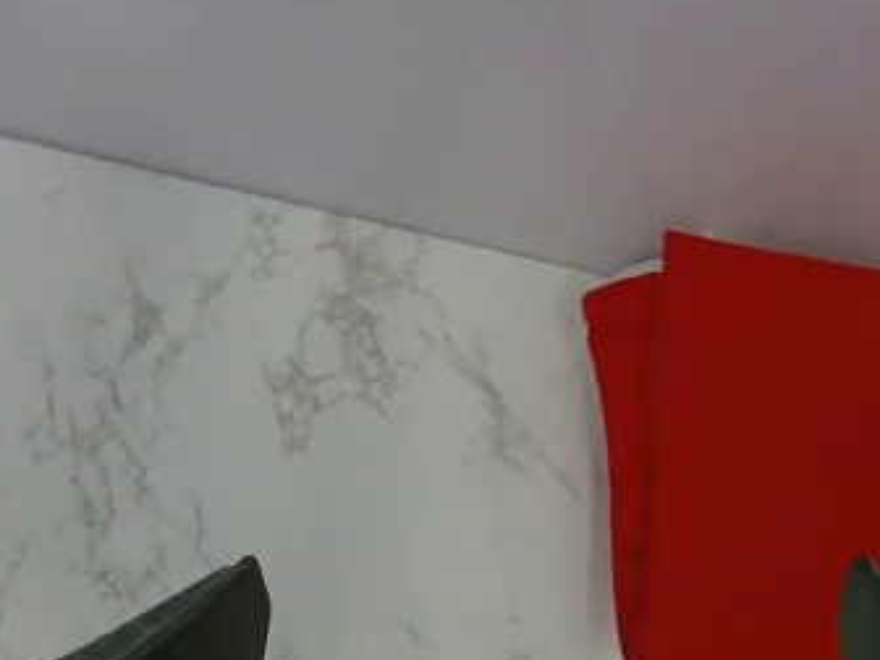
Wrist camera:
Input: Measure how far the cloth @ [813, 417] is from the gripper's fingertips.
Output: Roughly 14.0 inches
